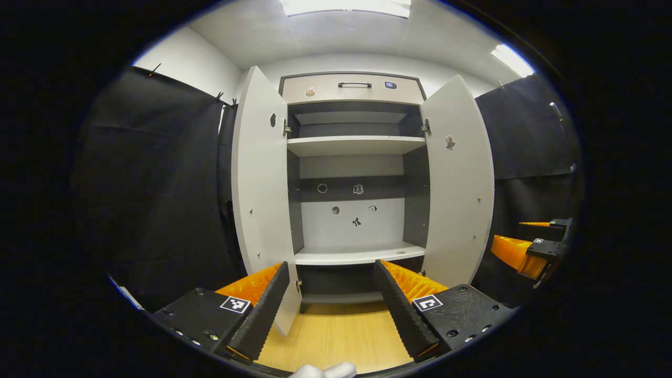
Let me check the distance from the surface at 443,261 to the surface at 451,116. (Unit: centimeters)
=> The vector from the surface at 443,261 to the surface at 451,116 has a length of 42.1 centimeters.
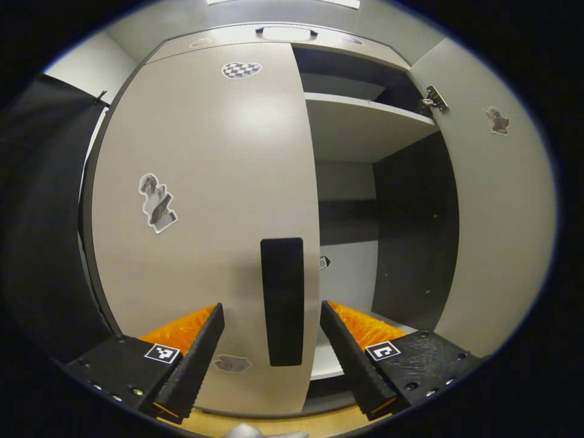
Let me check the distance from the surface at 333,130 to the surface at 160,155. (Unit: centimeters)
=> The vector from the surface at 333,130 to the surface at 160,155 has a length of 25.6 centimeters.
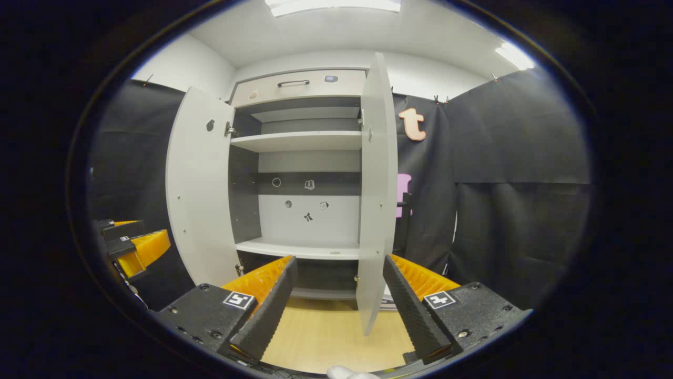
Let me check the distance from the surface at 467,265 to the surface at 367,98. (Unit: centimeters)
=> The vector from the surface at 467,265 to the surface at 367,98 has a length of 129.8 centimeters.
